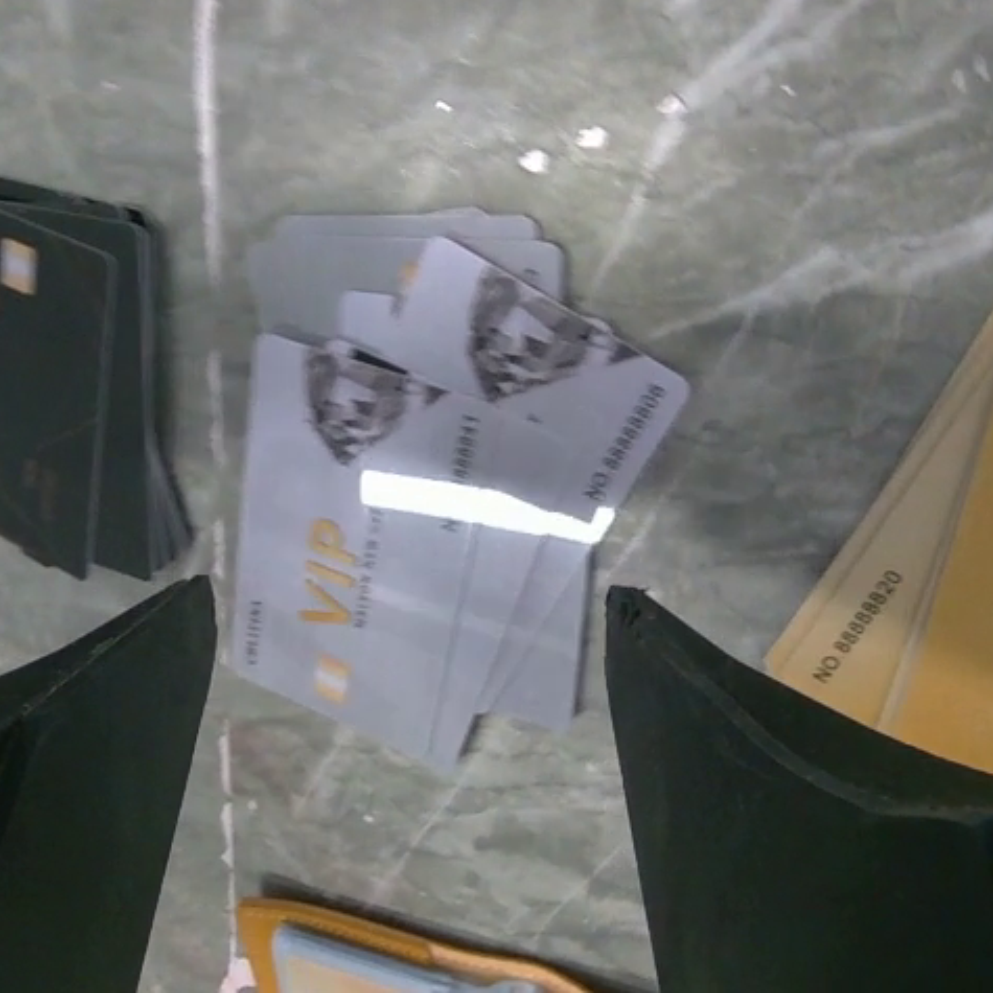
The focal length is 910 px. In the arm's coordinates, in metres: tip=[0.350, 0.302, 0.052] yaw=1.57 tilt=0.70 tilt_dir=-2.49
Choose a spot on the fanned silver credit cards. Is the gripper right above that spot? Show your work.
Fanned silver credit cards: at (435, 513)
Spot straight below the gripper: (490, 530)
Offset right in the picture ≈ -0.012 m
Offset up in the picture ≈ 0.001 m
Picture right, in the arm's axes = (cos(yaw), sin(yaw)) = (cos(1.57), sin(1.57)) = (0.001, 1.000)
Picture up, in the arm's axes = (-sin(yaw), cos(yaw)) = (-1.000, 0.001)
Move = offset right * picture right + offset up * picture up = -0.012 * (0.001, 1.000) + 0.001 * (-1.000, 0.001) = (-0.001, -0.012) m
Goal = tip + move = (0.350, 0.302) + (-0.001, -0.012) = (0.349, 0.290) m
Distance to move = sqrt((-0.001)^2 + (-0.012)^2) = 0.012 m
Lined up (within 0.02 m)? 0.012 < 0.02, so yes
